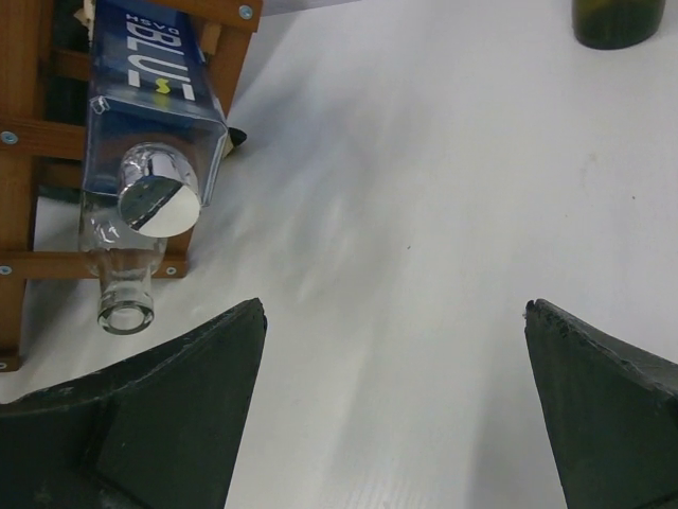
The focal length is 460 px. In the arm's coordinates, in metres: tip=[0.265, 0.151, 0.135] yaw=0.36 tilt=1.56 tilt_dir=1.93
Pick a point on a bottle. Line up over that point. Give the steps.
Bottle: pixel (617, 23)
Where the gripper would land: (464, 430)
Offset right in the picture ≈ 0.161 m
Offset up in the picture ≈ 0.305 m
Picture right, in the arm's axes = (cos(yaw), sin(yaw)) = (cos(0.36), sin(0.36)) = (0.936, 0.352)
Picture up, in the arm's axes = (-sin(yaw), cos(yaw)) = (-0.352, 0.936)
Move = offset right × picture right + offset up × picture up = 0.161 × (0.936, 0.352) + 0.305 × (-0.352, 0.936) = (0.043, 0.342) m
Goal = tip + move = (0.265, 0.151) + (0.043, 0.342) = (0.308, 0.493) m
Length of the move = √(0.043² + 0.342²) = 0.345 m
Lined up before the move (within 0.02 m)? 0.345 ≥ 0.02, so no
